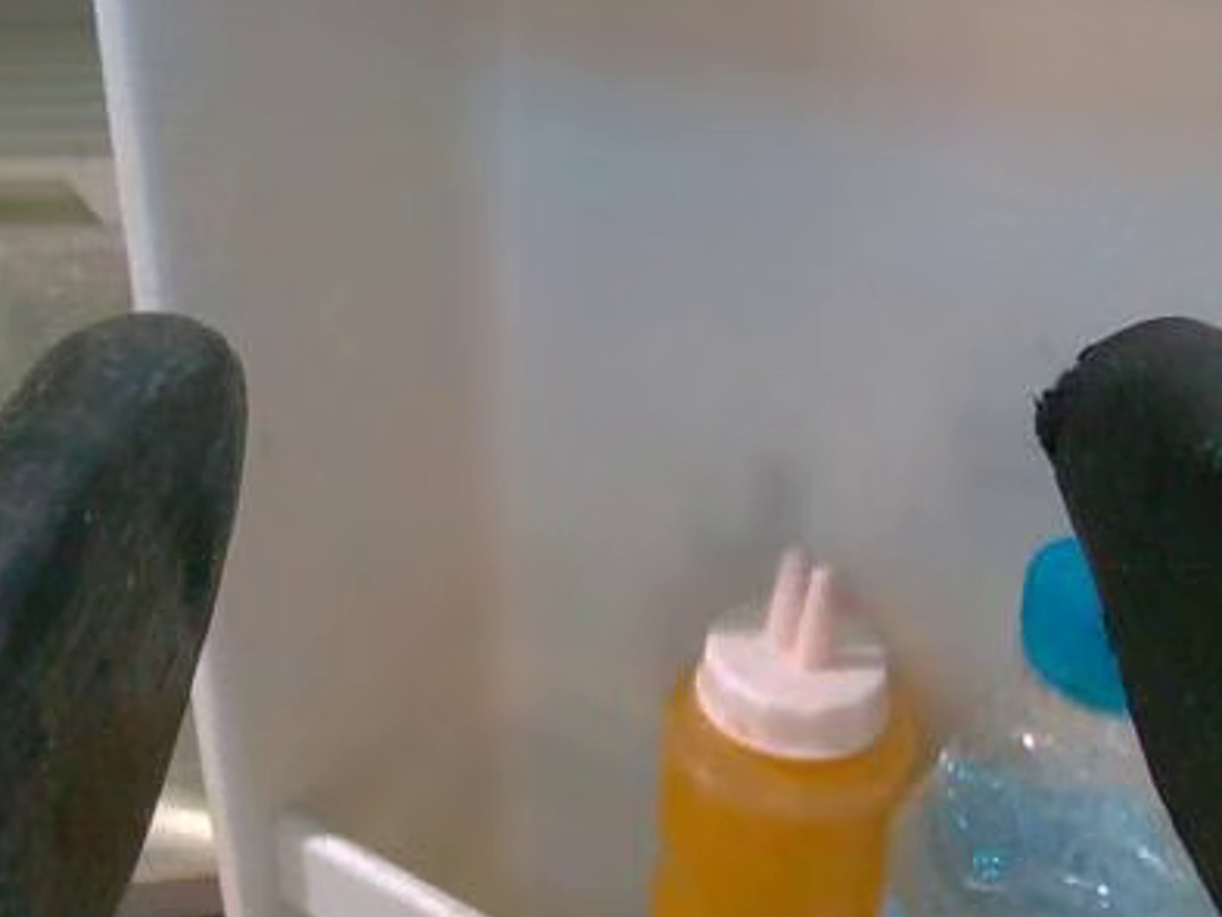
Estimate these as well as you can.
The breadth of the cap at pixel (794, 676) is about 32 millimetres.
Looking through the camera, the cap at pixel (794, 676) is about 220 millimetres away.
